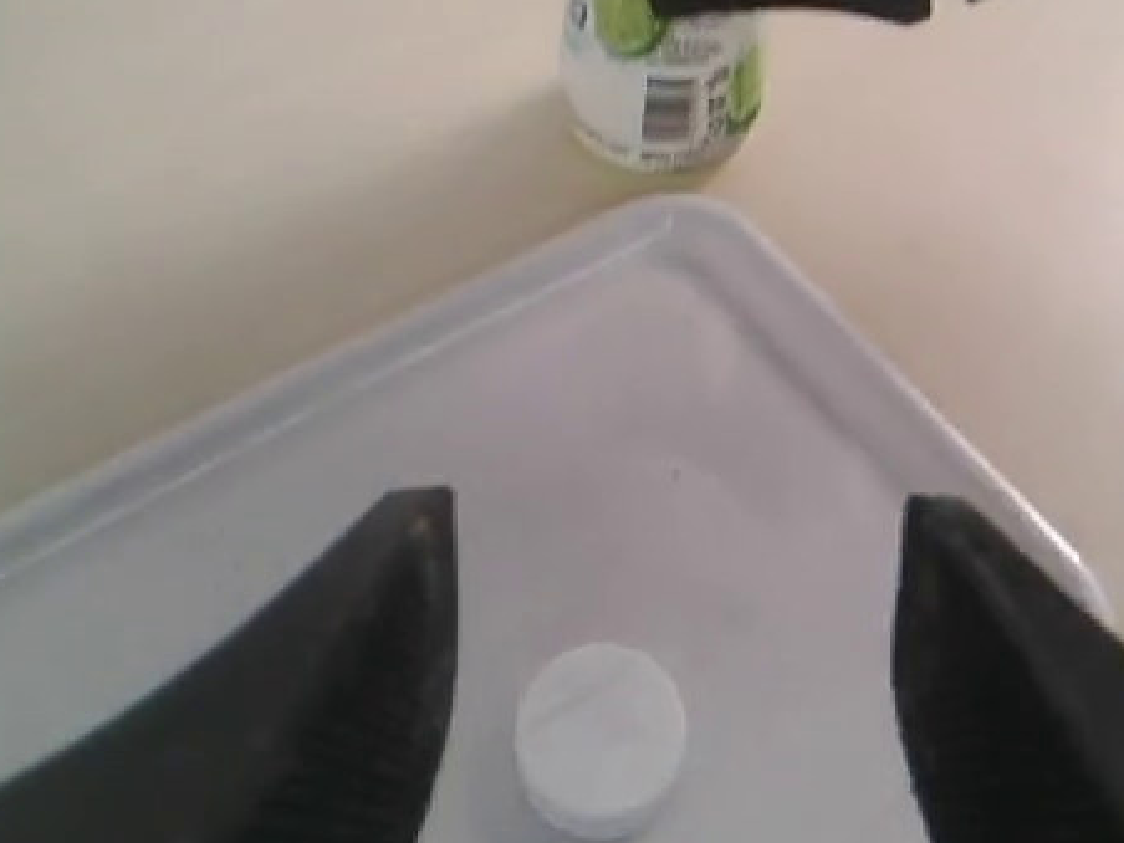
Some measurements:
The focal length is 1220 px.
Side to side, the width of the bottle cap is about 0.04m.
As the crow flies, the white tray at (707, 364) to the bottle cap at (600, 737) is 0.10m.
